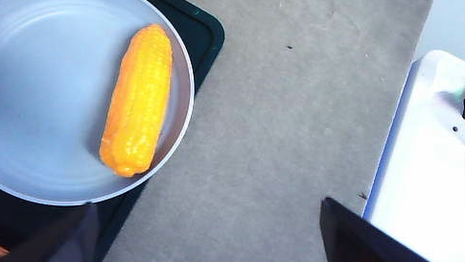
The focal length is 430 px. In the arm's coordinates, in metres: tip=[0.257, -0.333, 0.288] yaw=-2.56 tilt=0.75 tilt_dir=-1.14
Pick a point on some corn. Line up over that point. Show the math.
Corn: at (137, 100)
Going straight down, the gripper lands at: (169, 257)
Gap right in the image ≈ -0.033 m
Gap up in the image ≈ 0.121 m
Image right, in the arm's axes = (cos(yaw), sin(yaw)) = (cos(-2.56), sin(-2.56)) = (-0.836, -0.549)
Image up, in the arm's axes = (-sin(yaw), cos(yaw)) = (0.549, -0.836)
Move = gap right × image right + gap up × image up = -0.033 × (-0.836, -0.549) + 0.121 × (0.549, -0.836) = (0.094, -0.083) m
New position = tip + move = (0.257, -0.333) + (0.094, -0.083) = (0.351, -0.416) m
Distance to move = √(0.094² + (-0.083)²) = 0.125 m
Lined up already (within 0.02 m)? 0.125 ≥ 0.02, so no
